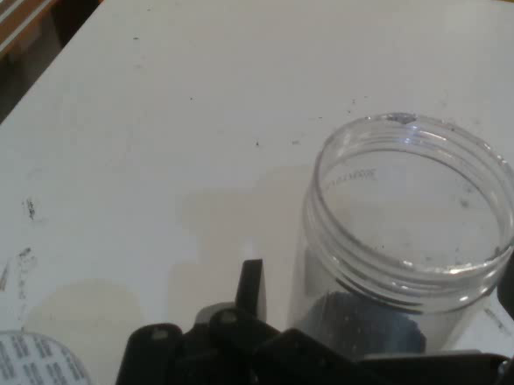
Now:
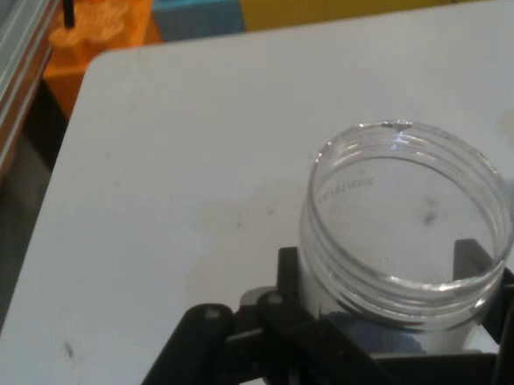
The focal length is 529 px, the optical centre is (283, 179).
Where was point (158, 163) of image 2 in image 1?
[188, 61]
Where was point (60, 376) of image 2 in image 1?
[11, 237]
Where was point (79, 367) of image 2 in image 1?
[35, 233]
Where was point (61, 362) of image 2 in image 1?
[17, 223]
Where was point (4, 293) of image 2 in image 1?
out of view
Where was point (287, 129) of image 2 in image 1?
[336, 69]
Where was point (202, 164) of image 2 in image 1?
[234, 75]
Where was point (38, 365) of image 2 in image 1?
out of view
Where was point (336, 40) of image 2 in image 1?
[412, 1]
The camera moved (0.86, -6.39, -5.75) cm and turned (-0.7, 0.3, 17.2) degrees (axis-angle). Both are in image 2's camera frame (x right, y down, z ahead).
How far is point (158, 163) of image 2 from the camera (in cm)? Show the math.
Same point in image 1: (188, 61)
Lens distortion: small
Without the rotation = (188, 61) rotated by (0.7, -0.3, -17.2) degrees = (153, 88)
Shift in y = 88 − 163 = -75 px
Pixels from centre = 88 − 179 = -91 px
Depth = (focal length × move down − pixels from centre × move ahead) ÷ shift = (529 × (-6.39) − (-91) × (-5.75)) ÷ (-75) = (-3380.31 − 523.25) ÷ (-75) = -3903.56 ÷ (-75) = 52.0 cm
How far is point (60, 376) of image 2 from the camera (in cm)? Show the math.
Same point in image 1: (11, 237)
Lens distortion: small
Without the rotation = (11, 237) rotated by (0.7, -0.3, -17.2) degrees = (37, 309)
Shift in y = 309 − 376 = -67 px
Pixels from centre = 309 − 179 = 130 px
Depth = (focal length × move down − pixels from centre × move ahead) ÷ shift = (529 × (-6.39) − 130 × (-5.75)) ÷ (-67) = (-3380.31 − (-747.5)) ÷ (-67) = -2632.81 ÷ (-67) = 39.3 cm
